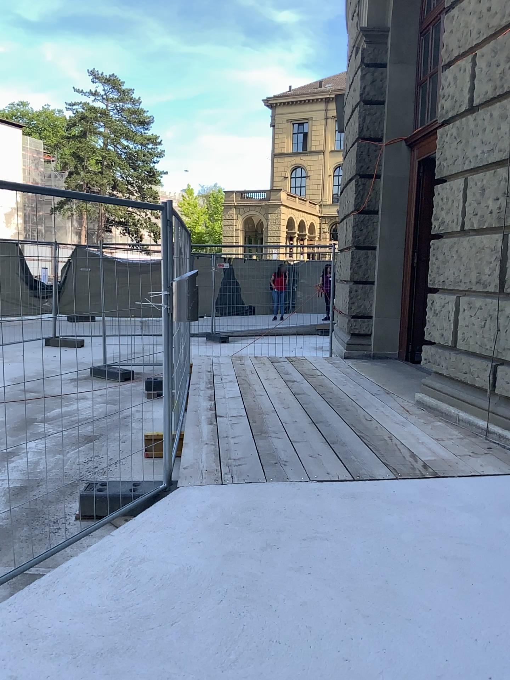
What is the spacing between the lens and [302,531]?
293 cm

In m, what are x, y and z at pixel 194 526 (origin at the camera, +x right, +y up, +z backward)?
(-0.32, -1.02, -2.98)

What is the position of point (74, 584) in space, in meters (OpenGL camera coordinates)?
(-0.79, -1.11, -2.50)

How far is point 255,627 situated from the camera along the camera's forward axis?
7.27 ft

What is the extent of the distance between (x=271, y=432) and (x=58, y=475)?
1654mm

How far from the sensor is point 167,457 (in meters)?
3.59

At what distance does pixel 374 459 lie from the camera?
3.98 m

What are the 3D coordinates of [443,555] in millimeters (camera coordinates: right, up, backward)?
(911, -1069, -2715)

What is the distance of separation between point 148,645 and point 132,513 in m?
1.33

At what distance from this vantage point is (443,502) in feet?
10.7

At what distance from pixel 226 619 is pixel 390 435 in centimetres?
252

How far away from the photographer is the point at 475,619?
7.42 ft

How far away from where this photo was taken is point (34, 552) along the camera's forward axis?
10.6 feet

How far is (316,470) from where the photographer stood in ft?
12.4

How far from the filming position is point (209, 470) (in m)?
3.82

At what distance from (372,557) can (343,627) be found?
1.72 feet
